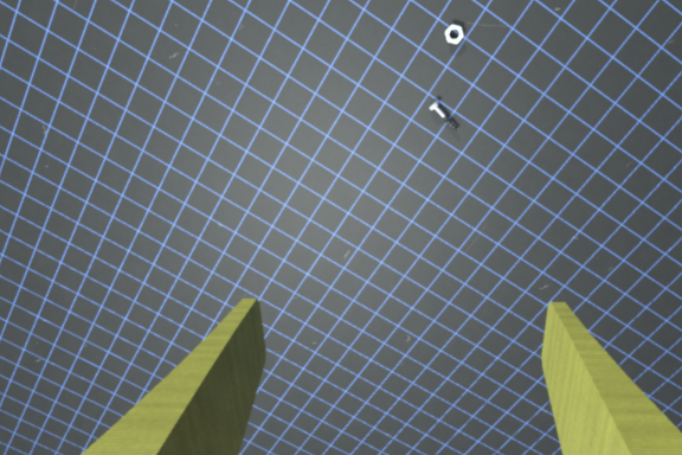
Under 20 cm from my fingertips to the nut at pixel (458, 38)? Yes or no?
No
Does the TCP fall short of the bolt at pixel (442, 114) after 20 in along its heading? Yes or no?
No
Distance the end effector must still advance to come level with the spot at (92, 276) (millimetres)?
255 mm
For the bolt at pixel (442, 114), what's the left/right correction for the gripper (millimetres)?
19 mm right
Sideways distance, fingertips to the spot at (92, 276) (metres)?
0.242 m left
